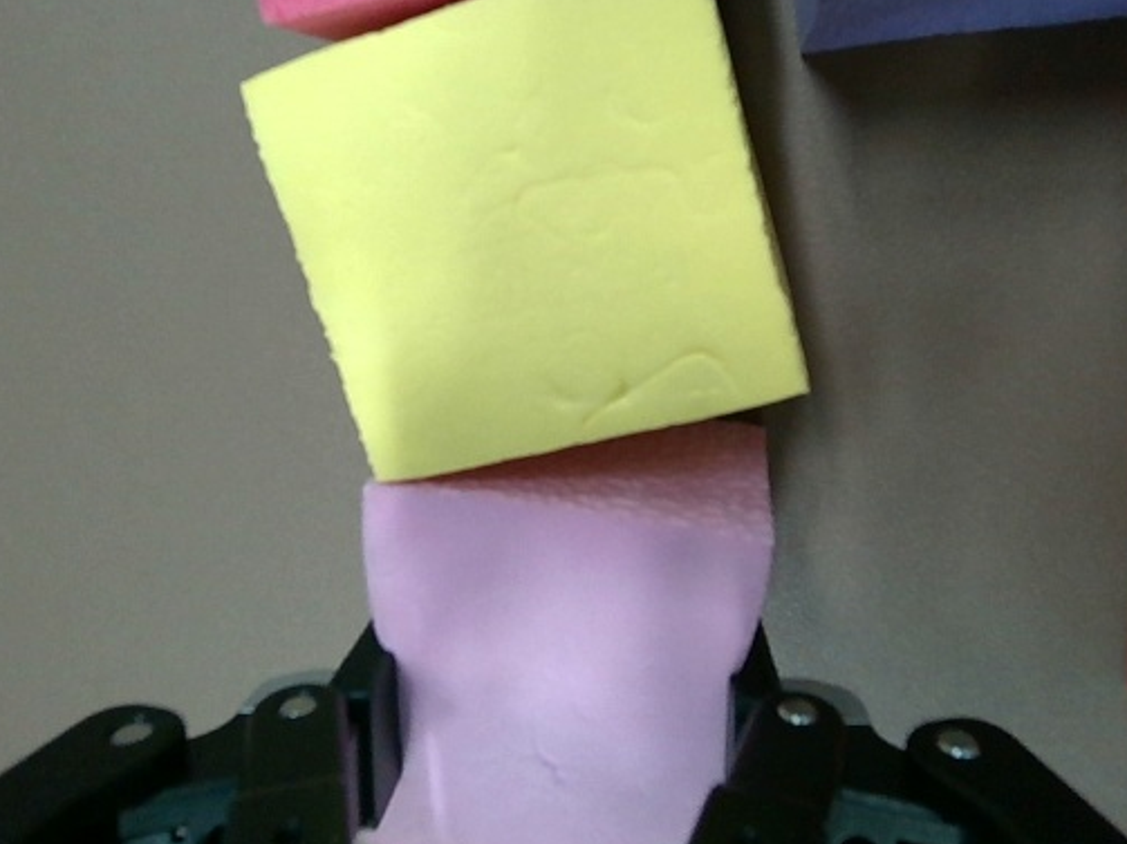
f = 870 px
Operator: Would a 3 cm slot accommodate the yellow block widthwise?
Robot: No
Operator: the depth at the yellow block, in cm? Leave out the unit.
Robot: 10.9
